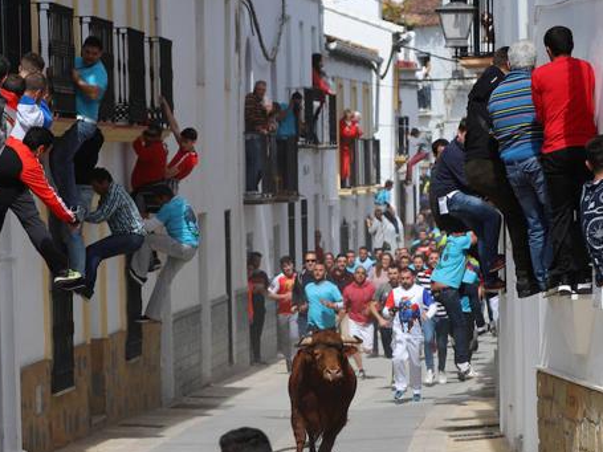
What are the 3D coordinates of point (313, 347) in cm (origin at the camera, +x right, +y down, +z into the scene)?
(13, 130, 2055)

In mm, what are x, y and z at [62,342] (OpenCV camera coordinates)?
(-2768, 1354, 22417)

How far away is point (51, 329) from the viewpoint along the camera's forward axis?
72.0ft

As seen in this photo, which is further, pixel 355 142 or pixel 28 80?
pixel 355 142

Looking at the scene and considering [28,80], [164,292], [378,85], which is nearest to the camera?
[28,80]

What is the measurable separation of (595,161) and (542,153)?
1151mm

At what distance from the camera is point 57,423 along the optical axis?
21.8 meters

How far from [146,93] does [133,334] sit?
128 inches

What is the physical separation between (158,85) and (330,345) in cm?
666

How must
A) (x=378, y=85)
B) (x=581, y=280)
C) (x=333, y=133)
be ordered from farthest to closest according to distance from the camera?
(x=378, y=85), (x=333, y=133), (x=581, y=280)

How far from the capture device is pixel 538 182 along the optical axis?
12.4 metres

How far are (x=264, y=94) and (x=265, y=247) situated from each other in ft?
12.2

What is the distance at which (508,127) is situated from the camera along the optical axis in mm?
12622

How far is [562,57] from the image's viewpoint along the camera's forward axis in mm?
12290

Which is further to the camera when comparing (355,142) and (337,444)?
(355,142)

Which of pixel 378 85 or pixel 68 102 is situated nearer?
pixel 68 102

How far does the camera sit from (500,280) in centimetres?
1590

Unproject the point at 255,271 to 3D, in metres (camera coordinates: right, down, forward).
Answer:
(-0.84, 0.81, 34.86)

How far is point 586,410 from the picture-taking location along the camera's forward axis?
1379cm

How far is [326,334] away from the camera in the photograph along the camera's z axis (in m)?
20.6

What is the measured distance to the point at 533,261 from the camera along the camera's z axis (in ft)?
42.0

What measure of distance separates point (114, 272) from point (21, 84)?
10.4m

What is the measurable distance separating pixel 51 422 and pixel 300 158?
2157 centimetres
